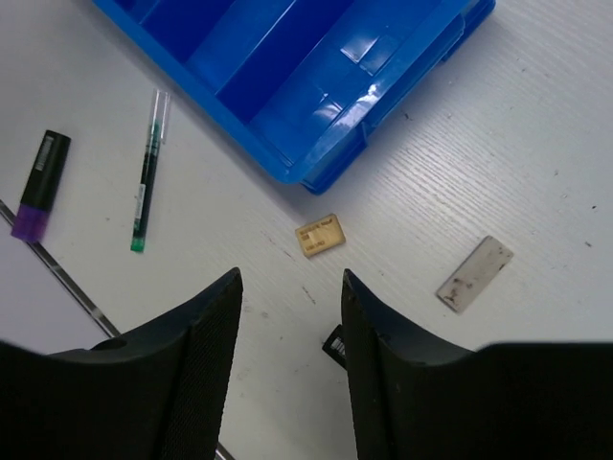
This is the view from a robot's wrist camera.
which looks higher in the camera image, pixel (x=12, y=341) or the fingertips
The fingertips.
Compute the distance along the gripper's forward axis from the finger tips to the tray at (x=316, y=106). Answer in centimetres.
18.1 centimetres.
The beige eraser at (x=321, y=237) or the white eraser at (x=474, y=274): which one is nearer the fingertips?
The beige eraser.
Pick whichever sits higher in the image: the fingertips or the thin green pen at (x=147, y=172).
The thin green pen at (x=147, y=172).
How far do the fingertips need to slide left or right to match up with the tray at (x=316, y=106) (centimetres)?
Right 1.3 centimetres.
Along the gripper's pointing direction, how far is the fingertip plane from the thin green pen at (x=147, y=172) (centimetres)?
16.5 centimetres.
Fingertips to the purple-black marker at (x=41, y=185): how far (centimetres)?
31.5 centimetres.
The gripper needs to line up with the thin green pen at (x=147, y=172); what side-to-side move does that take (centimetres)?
Left 13.4 centimetres.
